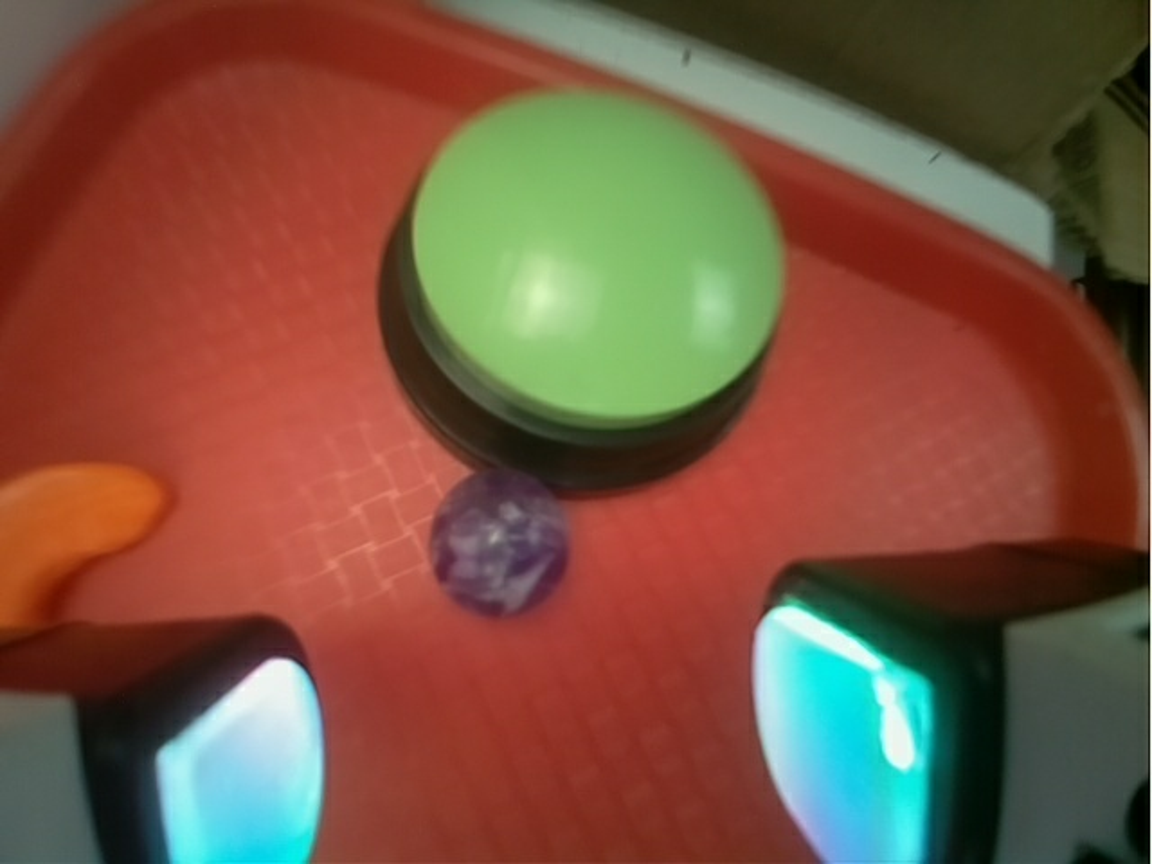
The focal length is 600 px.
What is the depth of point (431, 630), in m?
0.121
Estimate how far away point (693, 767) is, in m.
0.120
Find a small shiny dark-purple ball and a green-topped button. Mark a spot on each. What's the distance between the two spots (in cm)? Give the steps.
Small shiny dark-purple ball: pixel (503, 542), depth ≈ 10.0 cm
Green-topped button: pixel (594, 252), depth ≈ 10.4 cm
Offset in the image plane ≈ 5.3 cm
Depth offset = 10.4 − 10.0 = 0.4 cm
Total distance = √(offset in the image plane² + depth offset²) = √(5.3² + 0.4²) = 5.3 cm
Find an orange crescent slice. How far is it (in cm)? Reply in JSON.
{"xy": [71, 522], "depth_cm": 10.8}
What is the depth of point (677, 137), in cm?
11.5
